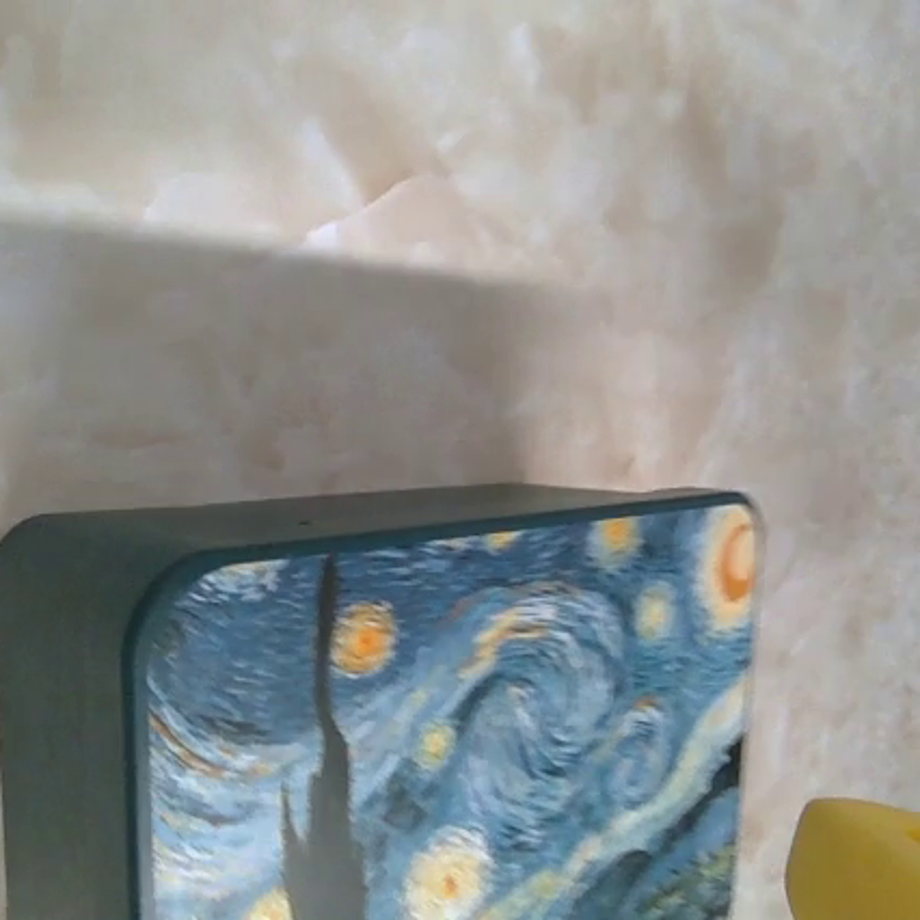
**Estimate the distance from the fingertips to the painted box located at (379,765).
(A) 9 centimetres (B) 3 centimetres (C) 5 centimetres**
(C) 5 centimetres

